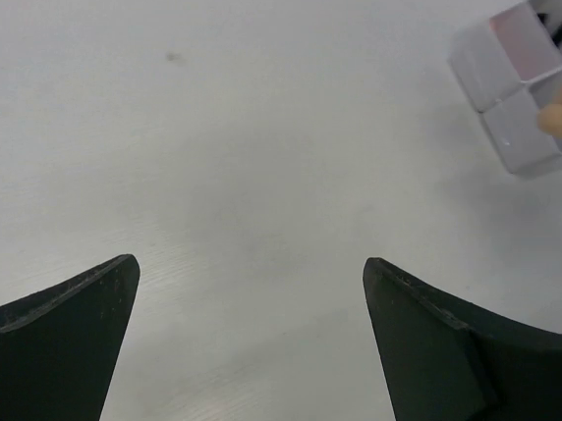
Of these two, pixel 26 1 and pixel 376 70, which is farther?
pixel 376 70

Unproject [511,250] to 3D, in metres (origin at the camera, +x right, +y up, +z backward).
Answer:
(0.282, -0.050, -0.477)

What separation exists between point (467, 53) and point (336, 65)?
0.577 ft

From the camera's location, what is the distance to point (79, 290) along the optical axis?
0.10 meters

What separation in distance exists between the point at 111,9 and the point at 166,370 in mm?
381

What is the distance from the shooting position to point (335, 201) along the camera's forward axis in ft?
1.40

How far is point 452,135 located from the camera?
1.644ft

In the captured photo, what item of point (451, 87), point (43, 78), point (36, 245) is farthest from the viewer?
point (451, 87)

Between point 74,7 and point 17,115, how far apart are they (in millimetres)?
138

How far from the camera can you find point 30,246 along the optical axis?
12.86 inches

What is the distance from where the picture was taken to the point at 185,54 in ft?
1.39

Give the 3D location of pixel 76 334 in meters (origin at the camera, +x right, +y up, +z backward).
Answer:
(-0.055, -0.033, -0.099)

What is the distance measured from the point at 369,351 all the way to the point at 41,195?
0.35 metres

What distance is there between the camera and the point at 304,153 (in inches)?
16.98

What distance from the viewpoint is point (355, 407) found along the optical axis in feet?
1.21

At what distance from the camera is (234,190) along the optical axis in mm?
396

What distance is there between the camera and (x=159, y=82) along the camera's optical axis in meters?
0.41

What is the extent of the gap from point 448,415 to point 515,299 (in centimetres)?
45.0

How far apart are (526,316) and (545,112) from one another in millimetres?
257

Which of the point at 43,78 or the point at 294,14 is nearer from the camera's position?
the point at 43,78

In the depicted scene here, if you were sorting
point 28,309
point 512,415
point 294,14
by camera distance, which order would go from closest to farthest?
point 512,415
point 28,309
point 294,14

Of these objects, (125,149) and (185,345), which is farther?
(125,149)

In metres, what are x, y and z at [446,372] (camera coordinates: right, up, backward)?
(0.036, -0.036, -0.084)
